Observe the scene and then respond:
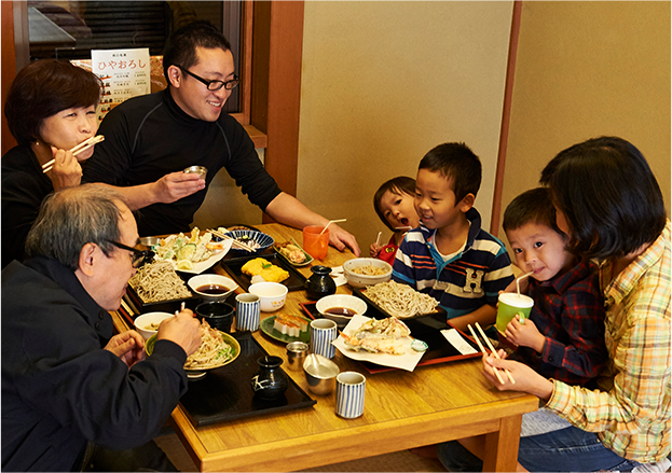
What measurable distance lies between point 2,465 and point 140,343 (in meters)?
0.44

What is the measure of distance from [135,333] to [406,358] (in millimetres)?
690

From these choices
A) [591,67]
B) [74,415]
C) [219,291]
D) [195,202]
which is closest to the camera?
[74,415]

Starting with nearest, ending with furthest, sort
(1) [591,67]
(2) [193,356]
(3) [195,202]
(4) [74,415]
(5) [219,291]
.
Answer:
(4) [74,415], (2) [193,356], (5) [219,291], (3) [195,202], (1) [591,67]

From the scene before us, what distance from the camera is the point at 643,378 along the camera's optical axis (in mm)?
1592

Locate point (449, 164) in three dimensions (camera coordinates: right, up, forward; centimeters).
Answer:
(38, 24, 222)

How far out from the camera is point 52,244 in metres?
1.37

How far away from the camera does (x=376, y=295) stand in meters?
1.96

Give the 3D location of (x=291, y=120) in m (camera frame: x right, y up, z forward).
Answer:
(-0.24, 0.62, 3.52)

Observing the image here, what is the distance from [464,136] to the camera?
4.06 meters

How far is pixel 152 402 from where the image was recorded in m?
1.28

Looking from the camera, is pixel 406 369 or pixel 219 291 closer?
pixel 406 369

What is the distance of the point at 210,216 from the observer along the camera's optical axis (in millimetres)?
3561

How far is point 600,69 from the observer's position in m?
3.59

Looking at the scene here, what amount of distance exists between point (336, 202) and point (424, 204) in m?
1.63

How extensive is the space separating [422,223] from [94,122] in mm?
1199

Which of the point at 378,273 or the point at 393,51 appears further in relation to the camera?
the point at 393,51

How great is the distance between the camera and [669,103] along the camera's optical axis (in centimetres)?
326

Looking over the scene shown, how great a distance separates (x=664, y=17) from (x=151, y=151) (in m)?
2.54

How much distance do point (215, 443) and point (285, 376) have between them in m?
0.24

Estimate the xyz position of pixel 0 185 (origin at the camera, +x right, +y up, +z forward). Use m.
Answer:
(-1.06, 0.16, 2.07)

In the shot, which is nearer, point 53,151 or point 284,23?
point 53,151

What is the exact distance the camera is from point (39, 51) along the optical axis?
302cm
